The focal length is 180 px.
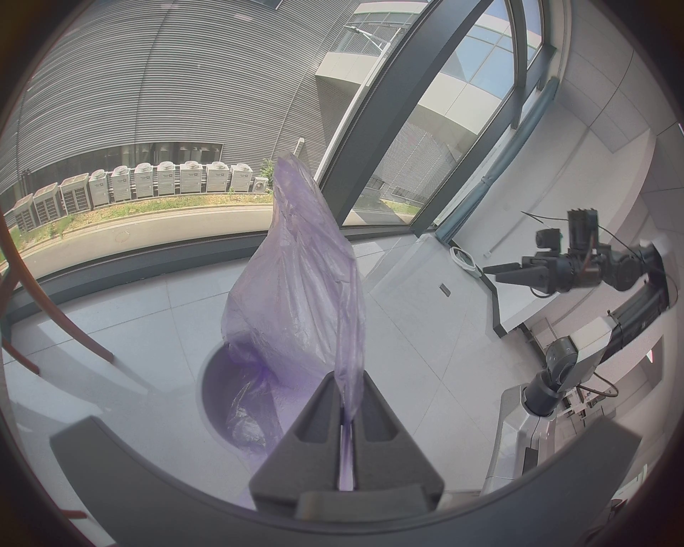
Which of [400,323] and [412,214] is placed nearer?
[400,323]

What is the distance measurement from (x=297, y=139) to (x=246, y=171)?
0.206 meters

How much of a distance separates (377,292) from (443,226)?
1.973m

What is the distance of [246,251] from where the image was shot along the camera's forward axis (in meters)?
0.679

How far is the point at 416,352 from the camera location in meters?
0.797

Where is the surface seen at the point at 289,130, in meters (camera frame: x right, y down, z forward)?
(-0.171, -0.468, 0.499)

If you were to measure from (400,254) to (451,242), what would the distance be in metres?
1.671

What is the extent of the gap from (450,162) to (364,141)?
1.287 meters

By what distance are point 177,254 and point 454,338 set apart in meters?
1.454

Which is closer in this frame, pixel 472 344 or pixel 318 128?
pixel 318 128

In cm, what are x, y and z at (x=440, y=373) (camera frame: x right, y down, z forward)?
(48.5, 48.6, 77.4)

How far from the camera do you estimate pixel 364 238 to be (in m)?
1.289

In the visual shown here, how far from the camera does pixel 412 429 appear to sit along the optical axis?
0.521 meters

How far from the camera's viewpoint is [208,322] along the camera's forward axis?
1.550 feet

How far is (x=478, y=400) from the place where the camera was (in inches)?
29.64

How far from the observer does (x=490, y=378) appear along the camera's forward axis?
93.2 cm

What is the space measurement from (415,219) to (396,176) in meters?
0.947

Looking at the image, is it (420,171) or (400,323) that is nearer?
(400,323)

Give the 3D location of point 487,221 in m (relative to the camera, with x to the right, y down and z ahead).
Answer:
(2.082, -0.750, 2.170)

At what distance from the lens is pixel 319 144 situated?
0.609m

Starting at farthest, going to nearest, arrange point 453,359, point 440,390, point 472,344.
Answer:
point 472,344, point 453,359, point 440,390

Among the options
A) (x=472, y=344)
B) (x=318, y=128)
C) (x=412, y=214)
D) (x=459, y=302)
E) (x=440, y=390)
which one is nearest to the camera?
(x=318, y=128)

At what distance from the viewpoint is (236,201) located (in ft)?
1.936
